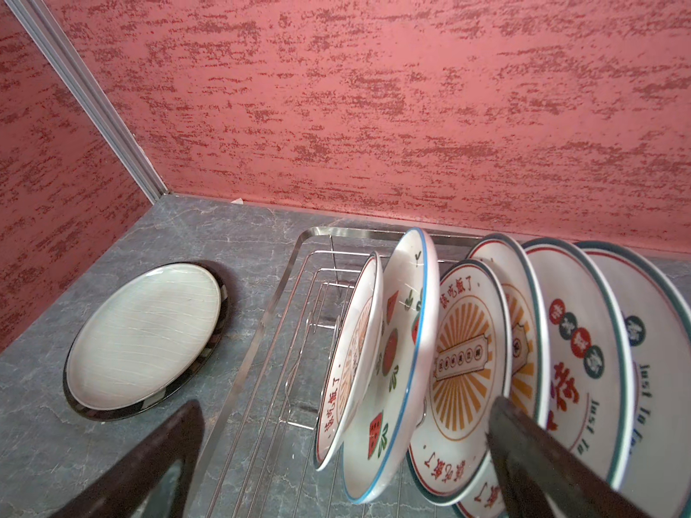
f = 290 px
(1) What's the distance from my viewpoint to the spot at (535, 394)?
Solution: 15.0 centimetres
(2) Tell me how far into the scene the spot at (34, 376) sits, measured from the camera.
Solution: 41.1 centimetres
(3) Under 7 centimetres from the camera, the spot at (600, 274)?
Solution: no
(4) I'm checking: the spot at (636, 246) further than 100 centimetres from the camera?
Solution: no
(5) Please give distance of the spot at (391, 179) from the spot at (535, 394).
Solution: 38.2 centimetres
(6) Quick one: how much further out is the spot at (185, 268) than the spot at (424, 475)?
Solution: 22.1 centimetres
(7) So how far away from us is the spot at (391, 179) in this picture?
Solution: 48.2 centimetres
